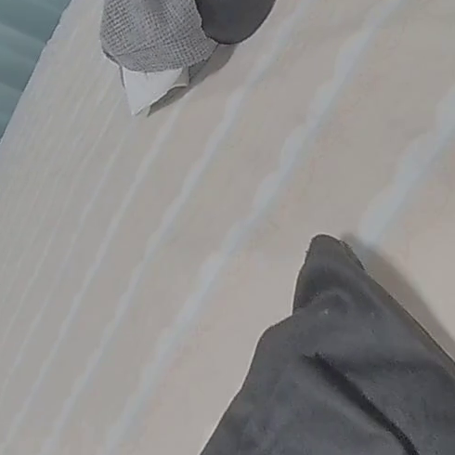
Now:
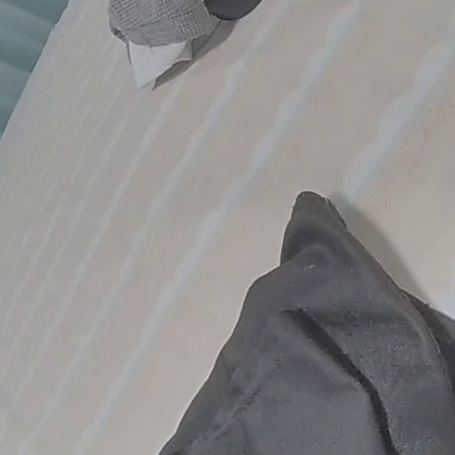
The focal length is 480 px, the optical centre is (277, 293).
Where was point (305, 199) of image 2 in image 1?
[319, 242]
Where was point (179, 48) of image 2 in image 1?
[175, 74]
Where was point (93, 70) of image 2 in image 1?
[85, 92]
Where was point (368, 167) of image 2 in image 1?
[384, 215]
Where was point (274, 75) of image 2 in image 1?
[278, 106]
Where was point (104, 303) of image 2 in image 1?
[100, 342]
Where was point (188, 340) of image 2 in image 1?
[190, 391]
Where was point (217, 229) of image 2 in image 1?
[219, 273]
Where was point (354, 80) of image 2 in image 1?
[366, 116]
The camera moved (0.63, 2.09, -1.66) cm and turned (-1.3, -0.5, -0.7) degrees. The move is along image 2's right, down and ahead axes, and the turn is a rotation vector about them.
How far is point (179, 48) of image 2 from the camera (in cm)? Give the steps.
Match in image 1: (175, 74)
Lens distortion: too large to triangulate
Estimated depth ~ 35.1 cm
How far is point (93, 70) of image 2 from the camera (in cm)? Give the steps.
Match in image 1: (85, 92)
Lens distortion: too large to triangulate
Estimated depth ~ 61.6 cm
